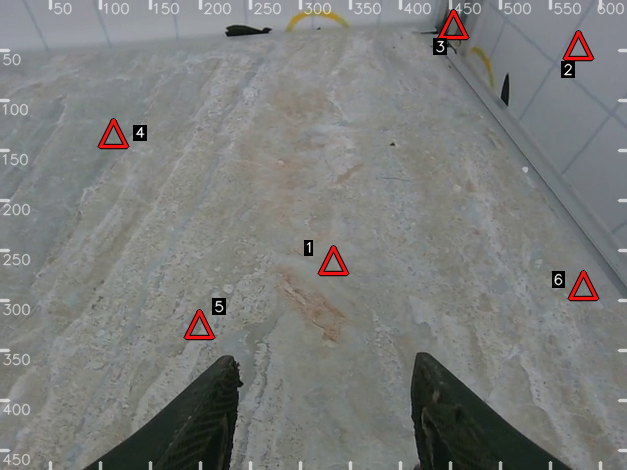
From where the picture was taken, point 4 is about 29 centimeters away.
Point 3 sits 45 centimeters from the camera.
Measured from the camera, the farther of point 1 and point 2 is point 2.
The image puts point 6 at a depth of 23 centimeters.
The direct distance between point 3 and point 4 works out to 39 centimeters.
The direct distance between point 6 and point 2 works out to 22 centimeters.
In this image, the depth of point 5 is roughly 21 centimeters.
